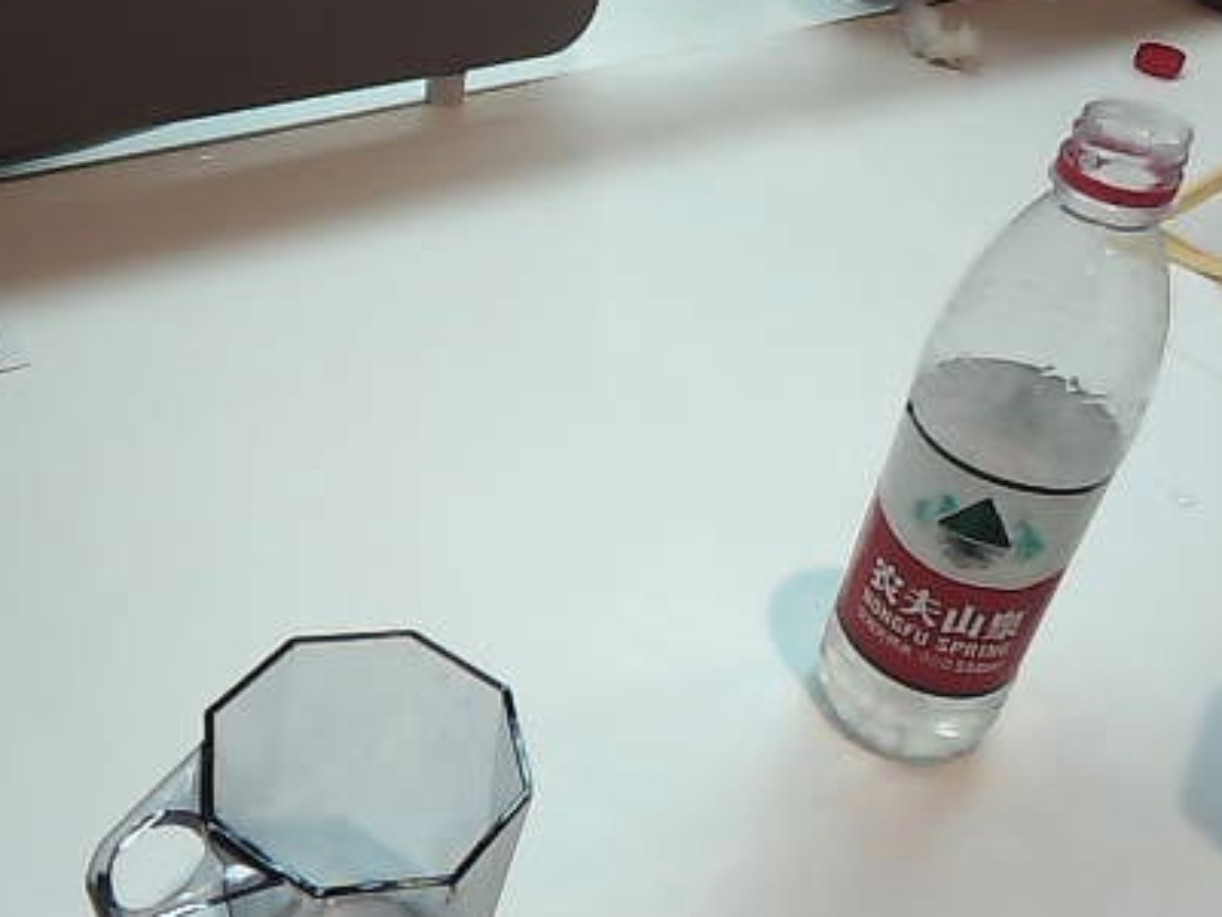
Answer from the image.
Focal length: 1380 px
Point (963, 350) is 6.5 inches above the work surface.
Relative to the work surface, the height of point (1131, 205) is 8.4 inches.
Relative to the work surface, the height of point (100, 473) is 0.0 inches.
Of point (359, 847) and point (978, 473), point (359, 847) is lower.
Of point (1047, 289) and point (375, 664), point (1047, 289) is higher.
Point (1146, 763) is 0.0 inches above the work surface.
